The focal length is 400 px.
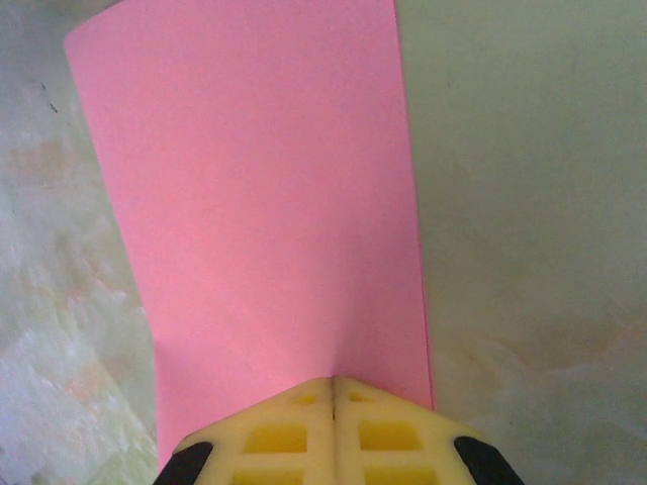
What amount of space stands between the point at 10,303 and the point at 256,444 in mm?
236

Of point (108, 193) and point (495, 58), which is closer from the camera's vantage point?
point (495, 58)

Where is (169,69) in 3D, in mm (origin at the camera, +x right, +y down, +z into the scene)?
(-39, -44, 98)

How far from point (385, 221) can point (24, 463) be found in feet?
1.362

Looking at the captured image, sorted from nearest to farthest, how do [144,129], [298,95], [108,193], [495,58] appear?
[495,58]
[298,95]
[144,129]
[108,193]

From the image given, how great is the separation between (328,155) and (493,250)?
0.036 meters

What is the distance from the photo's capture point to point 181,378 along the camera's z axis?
0.137m

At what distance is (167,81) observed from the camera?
0.100m

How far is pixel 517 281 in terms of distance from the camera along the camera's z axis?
6.5 centimetres

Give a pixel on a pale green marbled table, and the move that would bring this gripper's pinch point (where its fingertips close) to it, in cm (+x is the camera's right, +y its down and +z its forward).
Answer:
[527, 202], offset (2.9, -4.3, -3.2)

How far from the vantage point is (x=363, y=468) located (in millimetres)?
57

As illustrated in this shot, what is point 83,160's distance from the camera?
0.444 feet

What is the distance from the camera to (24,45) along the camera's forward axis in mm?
137

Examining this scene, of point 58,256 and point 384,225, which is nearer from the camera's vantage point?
point 384,225

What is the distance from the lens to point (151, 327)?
14.0 cm

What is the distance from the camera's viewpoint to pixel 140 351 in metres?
0.150

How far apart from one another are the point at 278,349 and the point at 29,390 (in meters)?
0.251

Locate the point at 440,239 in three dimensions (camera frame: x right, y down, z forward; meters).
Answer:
(0.020, -0.001, 0.070)
